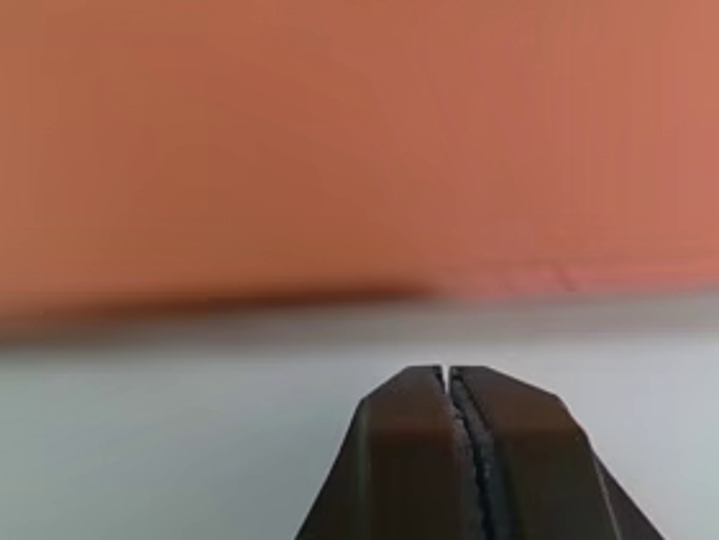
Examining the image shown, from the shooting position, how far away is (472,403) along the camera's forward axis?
0.083m

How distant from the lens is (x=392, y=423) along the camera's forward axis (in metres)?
0.077

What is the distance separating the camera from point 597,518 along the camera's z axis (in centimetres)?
6.8

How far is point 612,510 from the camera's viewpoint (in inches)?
2.76
